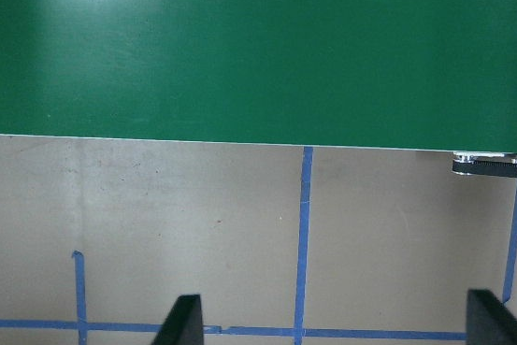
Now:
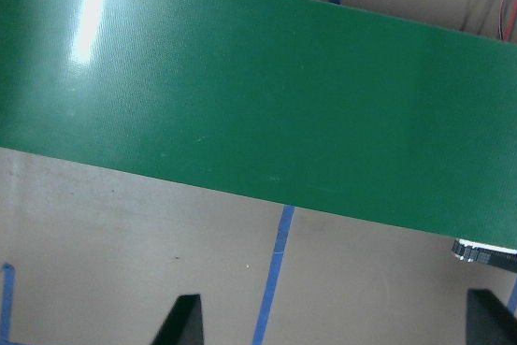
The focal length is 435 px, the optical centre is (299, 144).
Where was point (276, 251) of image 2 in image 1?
[303, 201]
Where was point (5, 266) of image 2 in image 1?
[74, 254]
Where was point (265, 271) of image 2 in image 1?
[297, 220]
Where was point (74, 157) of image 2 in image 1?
[125, 134]
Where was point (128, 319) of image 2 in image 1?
[185, 283]
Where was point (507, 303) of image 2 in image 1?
[512, 215]
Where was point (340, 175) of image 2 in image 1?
[344, 112]
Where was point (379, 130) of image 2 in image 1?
[368, 69]
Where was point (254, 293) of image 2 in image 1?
[290, 241]
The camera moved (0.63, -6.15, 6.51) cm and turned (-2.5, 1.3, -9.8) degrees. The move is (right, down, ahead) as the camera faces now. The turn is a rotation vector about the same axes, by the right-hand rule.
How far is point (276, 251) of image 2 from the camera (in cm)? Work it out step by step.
In image 1: (303, 201)
Lens distortion: small
Without the rotation = (303, 201) rotated by (2.5, -1.3, 9.8) degrees = (285, 181)
Shift in y = 181 - 251 = -70 px
Pixels from centre = 181 - 144 = 37 px
Depth = (focal length * move down - pixels from centre * move ahead) / shift = (435 * (-6.15) - 37 * 6.51) / (-70) = (-2675.25 - 240.87) / (-70) = -2916.12 / (-70) = 41.7 cm
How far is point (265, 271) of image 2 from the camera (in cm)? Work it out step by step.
In image 1: (297, 220)
Lens distortion: small
Without the rotation = (297, 220) rotated by (2.5, -1.3, 9.8) degrees = (276, 198)
Shift in y = 198 - 271 = -73 px
Pixels from centre = 198 - 144 = 54 px
Depth = (focal length * move down - pixels from centre * move ahead) / shift = (435 * (-6.15) - 54 * 6.51) / (-73) = (-2675.25 - 351.54) / (-73) = -3026.79 / (-73) = 41.5 cm
